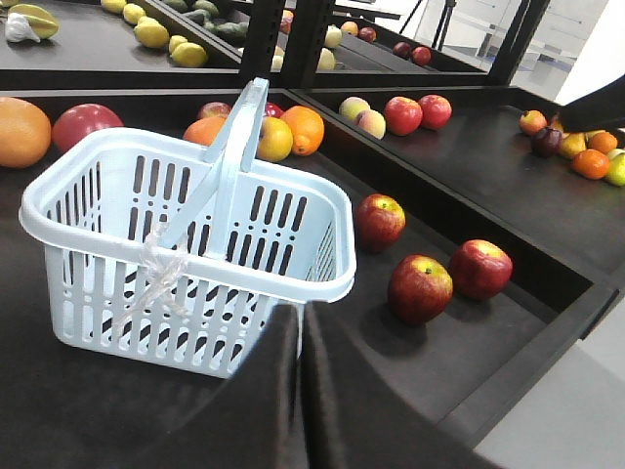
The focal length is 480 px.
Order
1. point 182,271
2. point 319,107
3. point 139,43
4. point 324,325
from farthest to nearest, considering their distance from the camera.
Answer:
point 139,43, point 319,107, point 182,271, point 324,325

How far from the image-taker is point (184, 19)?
1.299 meters

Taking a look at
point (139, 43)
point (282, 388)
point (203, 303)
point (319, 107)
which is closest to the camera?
point (282, 388)

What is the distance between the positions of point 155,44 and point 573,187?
3.746ft

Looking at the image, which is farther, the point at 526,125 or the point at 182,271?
the point at 526,125

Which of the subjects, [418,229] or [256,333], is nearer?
[256,333]

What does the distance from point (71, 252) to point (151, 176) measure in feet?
0.634

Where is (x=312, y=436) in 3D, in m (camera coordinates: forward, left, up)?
(0.087, -0.004, -0.039)

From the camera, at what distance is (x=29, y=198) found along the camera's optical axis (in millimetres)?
368

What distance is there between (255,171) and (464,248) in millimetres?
326

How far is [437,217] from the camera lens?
825 mm

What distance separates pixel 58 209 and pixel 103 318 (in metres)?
0.104

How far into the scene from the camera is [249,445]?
0.063m

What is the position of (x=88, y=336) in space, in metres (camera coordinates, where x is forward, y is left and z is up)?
(0.437, 0.182, -0.107)

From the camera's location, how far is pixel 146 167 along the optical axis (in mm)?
523

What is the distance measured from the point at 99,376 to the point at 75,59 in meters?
0.829

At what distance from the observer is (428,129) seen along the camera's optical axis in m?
1.425

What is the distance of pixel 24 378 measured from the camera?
410 mm

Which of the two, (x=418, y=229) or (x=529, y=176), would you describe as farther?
(x=529, y=176)

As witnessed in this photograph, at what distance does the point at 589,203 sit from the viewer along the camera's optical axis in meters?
1.187

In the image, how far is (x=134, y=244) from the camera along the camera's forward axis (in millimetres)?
355

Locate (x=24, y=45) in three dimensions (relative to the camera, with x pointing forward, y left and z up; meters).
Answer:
(1.037, 0.564, 0.363)

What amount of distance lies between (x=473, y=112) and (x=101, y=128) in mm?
1433
